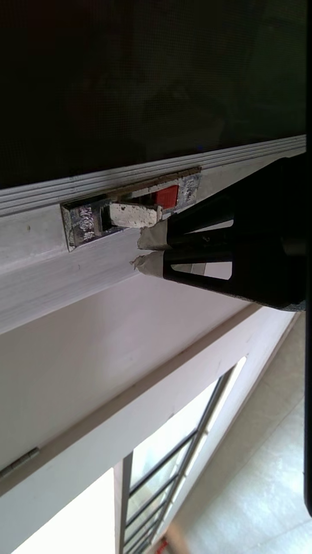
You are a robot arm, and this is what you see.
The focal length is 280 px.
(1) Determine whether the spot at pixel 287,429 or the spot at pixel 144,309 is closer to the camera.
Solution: The spot at pixel 144,309, it seems.
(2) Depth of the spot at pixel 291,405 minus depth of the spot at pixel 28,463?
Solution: About 1.422 m.
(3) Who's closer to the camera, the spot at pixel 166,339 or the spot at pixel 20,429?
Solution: Closer: the spot at pixel 20,429
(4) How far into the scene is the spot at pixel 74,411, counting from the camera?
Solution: Maybe 0.636 m.
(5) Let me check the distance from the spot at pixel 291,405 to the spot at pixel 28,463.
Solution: My estimate is 1.975 m.
